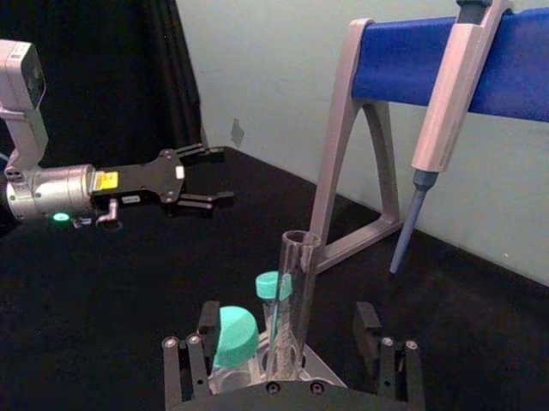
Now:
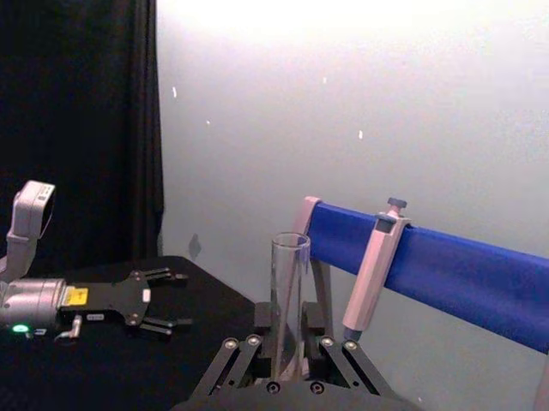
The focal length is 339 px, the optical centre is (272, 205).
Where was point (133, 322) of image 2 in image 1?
[169, 199]
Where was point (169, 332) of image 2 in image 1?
[209, 206]
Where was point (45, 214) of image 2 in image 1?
[29, 79]
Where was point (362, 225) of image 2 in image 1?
[435, 34]
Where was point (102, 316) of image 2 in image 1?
[137, 197]
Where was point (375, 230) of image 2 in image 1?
[456, 24]
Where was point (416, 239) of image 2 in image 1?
[521, 29]
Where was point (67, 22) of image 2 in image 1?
out of view
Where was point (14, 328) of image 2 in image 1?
[54, 217]
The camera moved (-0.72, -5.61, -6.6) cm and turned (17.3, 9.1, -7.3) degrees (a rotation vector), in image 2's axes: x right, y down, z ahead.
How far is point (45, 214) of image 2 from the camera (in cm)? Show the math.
Match in image 1: (29, 79)
Lens distortion: small
With the camera's turn undone = (29, 79) rotated by (-17.3, -9.1, 7.3) degrees = (-25, 144)
Shift in x = -25 - 45 = -70 px
Pixels from centre = -25 - 272 = -297 px
Depth = (focal length × move right - pixels from centre × move ahead) / shift = (339 × (-0.72) - (-297) × (-6.6)) / (-70) = (-244.08 - 1960.2) / (-70) = -2204.28 / (-70) = 31.5 cm
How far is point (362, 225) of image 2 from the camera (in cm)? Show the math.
Match in image 1: (435, 34)
Lens distortion: small
With the camera's turn undone = (435, 34) rotated by (-17.3, -9.1, 7.3) degrees = (373, 170)
Shift in y = 170 - 225 = -55 px
Pixels from centre = 170 - 205 = -35 px
Depth = (focal length × move down - pixels from centre × move ahead) / shift = (339 × (-5.61) - (-35) × (-6.6)) / (-55) = (-1901.79 - 231) / (-55) = -2132.79 / (-55) = 38.8 cm
